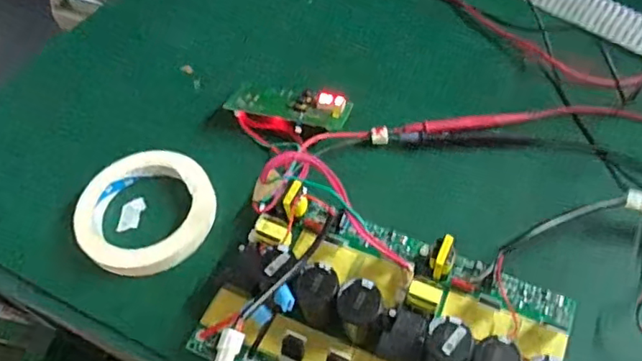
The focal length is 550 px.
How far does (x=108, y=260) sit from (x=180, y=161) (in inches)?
3.69

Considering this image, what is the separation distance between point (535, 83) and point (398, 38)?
15.2 cm

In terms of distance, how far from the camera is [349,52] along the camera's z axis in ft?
1.929

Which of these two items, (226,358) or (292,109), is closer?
(226,358)

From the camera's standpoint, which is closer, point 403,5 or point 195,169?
point 195,169

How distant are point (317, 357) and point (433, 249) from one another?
0.360ft

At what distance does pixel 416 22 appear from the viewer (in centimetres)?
57.9

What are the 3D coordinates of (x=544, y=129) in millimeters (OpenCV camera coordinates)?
(194, -45, 462)

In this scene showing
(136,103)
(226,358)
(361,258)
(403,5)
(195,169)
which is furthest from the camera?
(403,5)

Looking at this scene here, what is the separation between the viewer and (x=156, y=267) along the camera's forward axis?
1.420 feet

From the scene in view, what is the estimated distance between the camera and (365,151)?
0.480m

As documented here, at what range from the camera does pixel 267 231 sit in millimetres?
416

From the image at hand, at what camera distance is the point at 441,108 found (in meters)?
0.548

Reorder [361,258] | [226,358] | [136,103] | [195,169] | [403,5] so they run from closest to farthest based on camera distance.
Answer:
[226,358]
[361,258]
[195,169]
[136,103]
[403,5]

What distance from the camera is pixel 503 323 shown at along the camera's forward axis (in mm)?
382

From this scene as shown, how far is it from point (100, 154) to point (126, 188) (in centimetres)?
4.4

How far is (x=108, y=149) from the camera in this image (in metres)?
0.501

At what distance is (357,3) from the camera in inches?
23.54

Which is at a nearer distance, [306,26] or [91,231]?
[91,231]

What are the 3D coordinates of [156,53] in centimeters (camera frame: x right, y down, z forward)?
(-15.7, -12.3, 54.7)

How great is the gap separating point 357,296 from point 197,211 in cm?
15.9

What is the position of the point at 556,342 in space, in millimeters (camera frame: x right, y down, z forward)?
(162, 112, 371)
